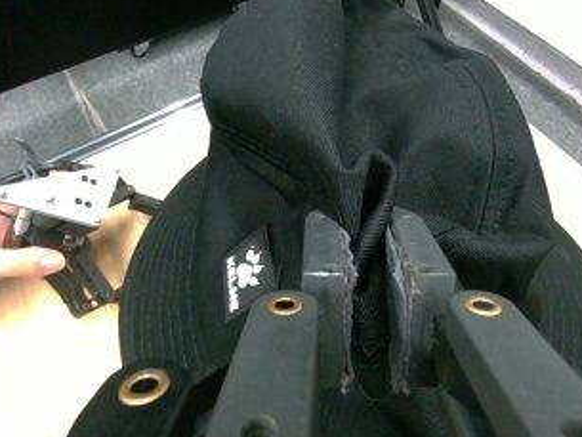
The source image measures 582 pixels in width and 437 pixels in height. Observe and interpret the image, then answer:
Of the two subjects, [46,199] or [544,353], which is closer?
[544,353]

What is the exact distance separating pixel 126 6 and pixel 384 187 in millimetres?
1482

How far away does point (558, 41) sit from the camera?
125.3 centimetres

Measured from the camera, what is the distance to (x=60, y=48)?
1329mm

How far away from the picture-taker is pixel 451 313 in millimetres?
70

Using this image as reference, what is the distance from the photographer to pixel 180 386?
0.060 metres

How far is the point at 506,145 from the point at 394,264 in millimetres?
82

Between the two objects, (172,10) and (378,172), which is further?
(172,10)

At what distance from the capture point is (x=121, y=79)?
150.9 cm

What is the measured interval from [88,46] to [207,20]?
0.482 m

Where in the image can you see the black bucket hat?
[342,119]

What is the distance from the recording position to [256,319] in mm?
69

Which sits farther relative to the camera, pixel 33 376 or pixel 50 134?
pixel 50 134

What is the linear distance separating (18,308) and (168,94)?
116.9 cm

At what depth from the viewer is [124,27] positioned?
1377 millimetres

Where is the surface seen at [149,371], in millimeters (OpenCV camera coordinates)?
(-20, 22, 63)

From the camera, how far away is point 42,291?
0.427 meters

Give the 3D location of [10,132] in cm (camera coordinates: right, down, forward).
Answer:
(-90.5, -27.9, 141.4)
